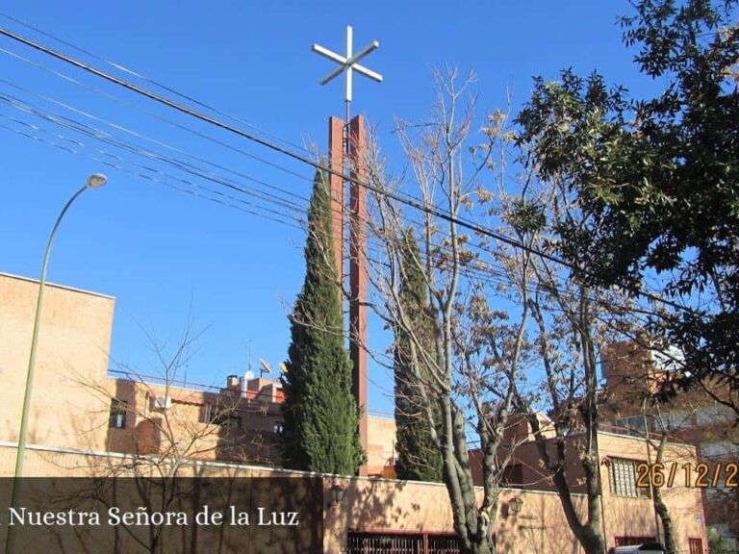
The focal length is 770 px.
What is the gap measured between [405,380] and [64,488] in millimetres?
8000

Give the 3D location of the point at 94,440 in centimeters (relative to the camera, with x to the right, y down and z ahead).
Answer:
(-1013, 605, 2826)

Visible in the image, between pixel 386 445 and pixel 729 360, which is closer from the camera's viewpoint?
pixel 729 360

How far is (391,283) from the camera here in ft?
55.4

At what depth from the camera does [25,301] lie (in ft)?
86.8

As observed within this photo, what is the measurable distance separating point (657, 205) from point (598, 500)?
10736mm

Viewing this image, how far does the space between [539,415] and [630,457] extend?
1441cm

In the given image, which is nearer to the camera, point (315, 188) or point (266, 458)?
point (315, 188)

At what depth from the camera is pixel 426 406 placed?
17107mm

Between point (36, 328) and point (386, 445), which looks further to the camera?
point (386, 445)

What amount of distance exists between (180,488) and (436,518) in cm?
859

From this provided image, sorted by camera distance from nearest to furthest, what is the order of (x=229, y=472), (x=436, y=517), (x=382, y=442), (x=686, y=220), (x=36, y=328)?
(x=686, y=220)
(x=36, y=328)
(x=229, y=472)
(x=436, y=517)
(x=382, y=442)

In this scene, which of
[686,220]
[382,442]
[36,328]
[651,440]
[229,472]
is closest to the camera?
[686,220]

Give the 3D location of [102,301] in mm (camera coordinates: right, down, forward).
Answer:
(-10032, 922, 28789)

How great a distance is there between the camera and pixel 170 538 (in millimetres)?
18222

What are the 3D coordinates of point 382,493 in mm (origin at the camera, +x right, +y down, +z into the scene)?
(379, 6364, 22637)

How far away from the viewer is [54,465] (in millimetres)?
17143

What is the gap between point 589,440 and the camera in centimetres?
1756

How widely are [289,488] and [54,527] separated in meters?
6.24

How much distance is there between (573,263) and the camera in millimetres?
10322

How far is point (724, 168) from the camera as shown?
8.18 meters

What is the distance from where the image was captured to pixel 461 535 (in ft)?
51.1

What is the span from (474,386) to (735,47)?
9888mm
